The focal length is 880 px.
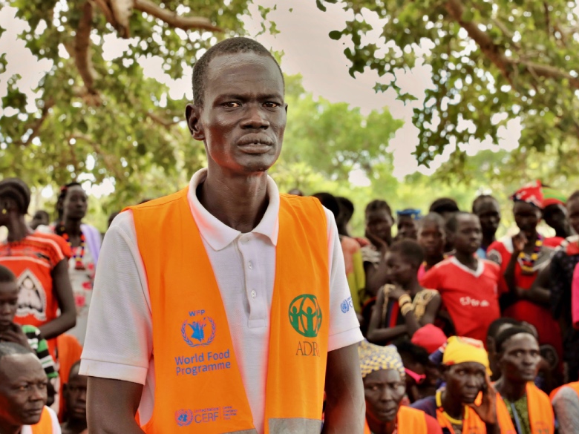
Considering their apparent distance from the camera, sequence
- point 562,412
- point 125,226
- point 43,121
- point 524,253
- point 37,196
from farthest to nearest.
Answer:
point 37,196 → point 43,121 → point 524,253 → point 562,412 → point 125,226

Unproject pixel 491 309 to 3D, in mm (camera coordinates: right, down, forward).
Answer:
(1392, 639, 6036)

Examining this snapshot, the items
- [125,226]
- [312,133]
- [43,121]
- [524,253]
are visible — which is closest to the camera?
[125,226]

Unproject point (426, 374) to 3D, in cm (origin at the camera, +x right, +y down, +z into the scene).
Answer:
(89, 103, 572)

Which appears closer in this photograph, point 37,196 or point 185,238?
point 185,238

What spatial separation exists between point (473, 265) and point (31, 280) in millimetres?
3007

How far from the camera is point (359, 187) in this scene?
2617 centimetres

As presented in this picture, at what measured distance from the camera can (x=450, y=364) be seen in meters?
5.06

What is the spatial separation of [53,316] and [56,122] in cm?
382

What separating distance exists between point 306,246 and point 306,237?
0.08 ft

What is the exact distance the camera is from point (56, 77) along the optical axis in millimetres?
7436

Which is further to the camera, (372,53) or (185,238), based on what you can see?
(372,53)

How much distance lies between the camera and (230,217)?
195cm

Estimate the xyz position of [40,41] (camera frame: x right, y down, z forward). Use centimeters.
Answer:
(-201, -141, 714)

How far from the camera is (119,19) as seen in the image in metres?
6.55

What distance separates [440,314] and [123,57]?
12.8 ft

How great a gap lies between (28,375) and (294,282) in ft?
9.15

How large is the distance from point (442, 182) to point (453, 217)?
1967mm

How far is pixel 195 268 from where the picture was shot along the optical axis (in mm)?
1833

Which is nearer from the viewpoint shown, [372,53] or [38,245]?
[38,245]

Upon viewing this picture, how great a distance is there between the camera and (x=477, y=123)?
7.17 meters

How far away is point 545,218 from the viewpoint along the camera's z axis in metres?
7.11

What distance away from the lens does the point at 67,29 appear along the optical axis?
722cm
